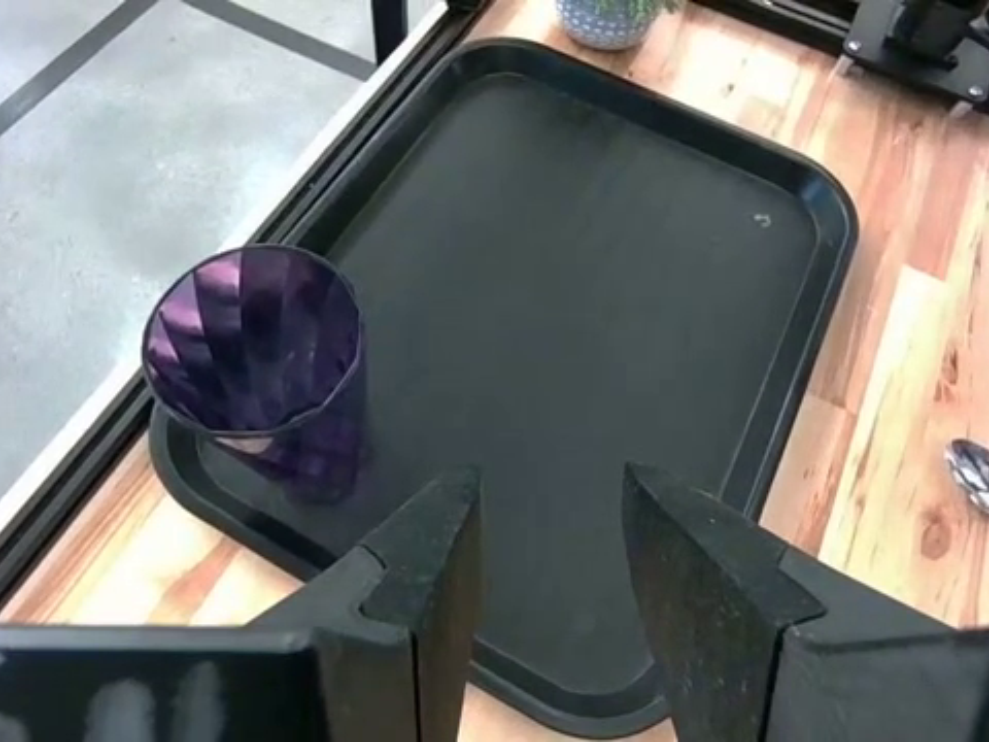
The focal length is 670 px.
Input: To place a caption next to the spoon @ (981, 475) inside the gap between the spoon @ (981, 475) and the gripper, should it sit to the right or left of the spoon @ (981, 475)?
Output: Left.
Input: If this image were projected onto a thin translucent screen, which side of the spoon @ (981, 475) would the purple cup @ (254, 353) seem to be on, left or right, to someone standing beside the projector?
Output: Left.
